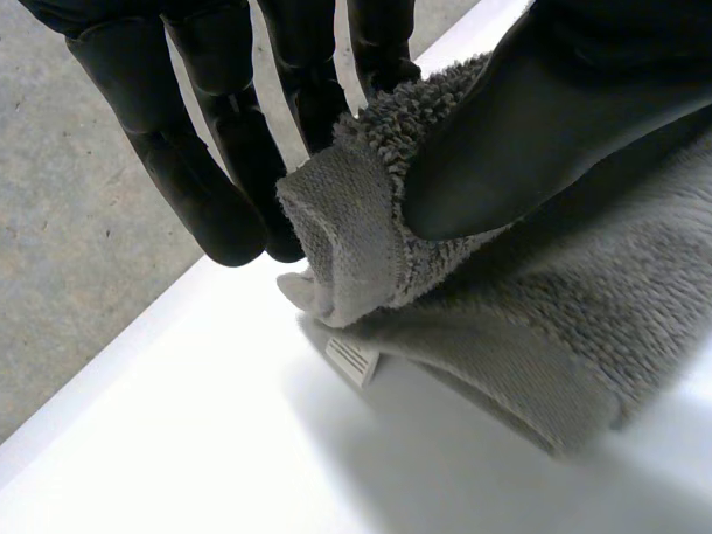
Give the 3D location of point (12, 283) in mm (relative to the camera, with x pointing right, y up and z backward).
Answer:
(-394, -19, -526)

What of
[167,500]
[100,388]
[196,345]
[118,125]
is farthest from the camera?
[118,125]

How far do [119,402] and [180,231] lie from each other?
26.6cm

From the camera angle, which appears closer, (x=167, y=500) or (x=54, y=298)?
(x=167, y=500)

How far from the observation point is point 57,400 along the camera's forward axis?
532 mm

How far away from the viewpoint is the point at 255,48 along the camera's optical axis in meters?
0.612

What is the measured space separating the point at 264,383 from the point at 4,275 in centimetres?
42.7

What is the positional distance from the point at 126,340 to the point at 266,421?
36.4 centimetres

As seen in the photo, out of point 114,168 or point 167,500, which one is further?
point 114,168

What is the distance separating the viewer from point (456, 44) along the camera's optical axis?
65.4cm

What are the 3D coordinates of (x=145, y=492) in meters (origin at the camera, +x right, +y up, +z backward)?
(-0.124, -0.133, -0.270)

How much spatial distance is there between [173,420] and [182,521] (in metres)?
0.094

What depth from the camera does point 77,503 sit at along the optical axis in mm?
311

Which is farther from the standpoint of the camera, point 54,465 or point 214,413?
point 54,465

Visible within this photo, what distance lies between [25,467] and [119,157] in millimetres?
347

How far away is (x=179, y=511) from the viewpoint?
0.238 metres

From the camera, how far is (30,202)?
20.58 inches

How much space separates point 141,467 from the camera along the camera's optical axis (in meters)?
0.293

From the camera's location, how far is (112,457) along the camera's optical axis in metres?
0.329

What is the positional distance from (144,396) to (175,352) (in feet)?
0.145

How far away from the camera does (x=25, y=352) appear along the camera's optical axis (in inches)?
21.33

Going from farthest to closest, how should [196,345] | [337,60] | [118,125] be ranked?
[337,60] → [118,125] → [196,345]

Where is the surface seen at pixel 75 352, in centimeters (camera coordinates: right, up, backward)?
(-34.7, -10.5, -56.7)
